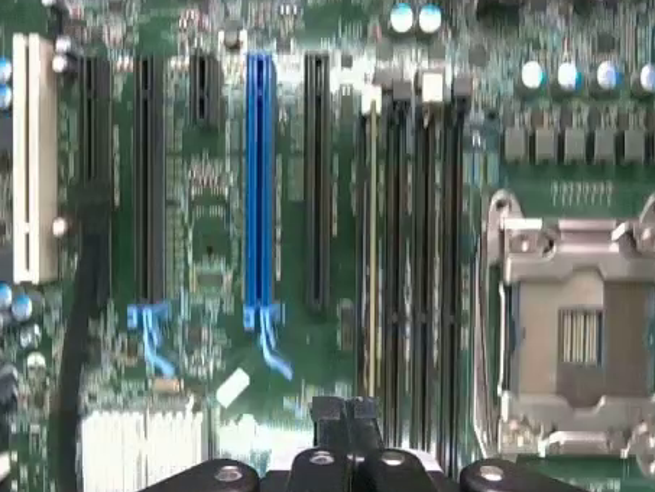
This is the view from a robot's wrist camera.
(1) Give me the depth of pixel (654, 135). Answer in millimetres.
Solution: The camera is 201mm from pixel (654, 135).
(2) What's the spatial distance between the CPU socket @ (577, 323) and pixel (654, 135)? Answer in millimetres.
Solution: Estimated: 72mm.
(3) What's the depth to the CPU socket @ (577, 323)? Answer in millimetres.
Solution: The depth is 206mm.
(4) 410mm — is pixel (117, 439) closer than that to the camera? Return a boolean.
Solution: true
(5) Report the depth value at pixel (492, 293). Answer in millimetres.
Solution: Around 207mm.
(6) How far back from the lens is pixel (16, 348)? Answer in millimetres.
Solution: Maybe 213mm.
